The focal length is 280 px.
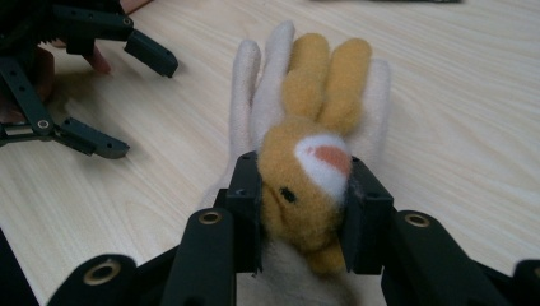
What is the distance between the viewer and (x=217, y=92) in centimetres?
22.7

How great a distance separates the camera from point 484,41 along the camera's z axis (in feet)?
0.73

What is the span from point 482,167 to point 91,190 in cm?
25.9

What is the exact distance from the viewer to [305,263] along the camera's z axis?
0.09 metres

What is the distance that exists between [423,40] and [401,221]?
218 mm

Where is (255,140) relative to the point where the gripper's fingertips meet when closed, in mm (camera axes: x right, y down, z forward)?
(-15, -11, 1)

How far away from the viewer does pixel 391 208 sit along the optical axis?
2.82 inches

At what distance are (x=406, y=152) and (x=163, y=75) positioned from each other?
0.20m

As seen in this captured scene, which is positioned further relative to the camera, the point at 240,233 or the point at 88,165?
the point at 88,165

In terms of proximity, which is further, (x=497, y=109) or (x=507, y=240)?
(x=497, y=109)

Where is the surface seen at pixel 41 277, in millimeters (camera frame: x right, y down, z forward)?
(-140, 76, 168)

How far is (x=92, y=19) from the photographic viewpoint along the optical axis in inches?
7.78

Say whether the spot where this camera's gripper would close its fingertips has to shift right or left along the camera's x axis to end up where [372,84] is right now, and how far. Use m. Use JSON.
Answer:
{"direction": "right", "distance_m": 0.041}

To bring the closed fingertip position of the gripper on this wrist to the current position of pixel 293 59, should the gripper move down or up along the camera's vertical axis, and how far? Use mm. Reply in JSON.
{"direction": "up", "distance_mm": 54}

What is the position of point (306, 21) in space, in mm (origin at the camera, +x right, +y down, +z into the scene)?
(34, -123, 258)

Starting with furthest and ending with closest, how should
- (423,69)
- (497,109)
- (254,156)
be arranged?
(423,69)
(497,109)
(254,156)

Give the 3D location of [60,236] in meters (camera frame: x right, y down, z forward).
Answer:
(-0.137, 0.055, 0.180)

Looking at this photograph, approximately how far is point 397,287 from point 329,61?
0.11 metres

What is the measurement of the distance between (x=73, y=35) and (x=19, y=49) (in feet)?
0.13

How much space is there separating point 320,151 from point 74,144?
0.17 metres

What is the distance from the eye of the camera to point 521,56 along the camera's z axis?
0.687ft

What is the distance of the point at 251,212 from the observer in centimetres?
7.4

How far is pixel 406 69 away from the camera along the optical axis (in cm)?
21.6

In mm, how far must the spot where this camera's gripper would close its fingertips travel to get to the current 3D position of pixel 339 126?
26

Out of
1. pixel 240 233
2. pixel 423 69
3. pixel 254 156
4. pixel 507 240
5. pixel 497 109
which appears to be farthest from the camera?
pixel 423 69

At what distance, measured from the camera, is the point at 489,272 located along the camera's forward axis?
0.06 meters

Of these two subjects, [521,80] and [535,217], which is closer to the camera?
[535,217]
